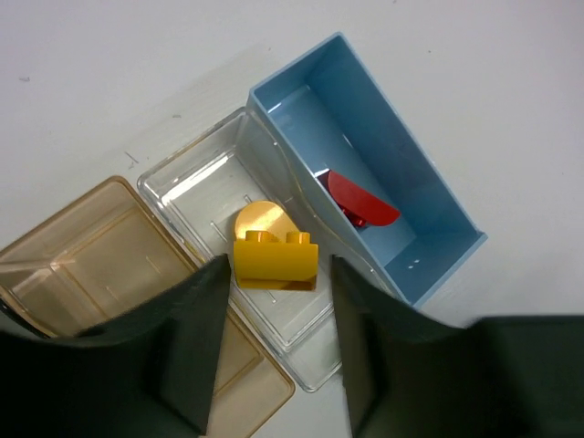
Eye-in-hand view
What's the depth of the spot at pixel (x=411, y=78) in this frame? (Unit: cm)
Answer:
Around 32.0 cm.
What's the distance to the spot at pixel (x=237, y=208) from the camera position? (Unit: cm)
Answer:
The camera is 27.1 cm from the spot at pixel (x=237, y=208).
Depth of the spot at pixel (x=446, y=61) from the viewer? (Unit: cm)
Answer:
Roughly 33.1 cm from the viewpoint.
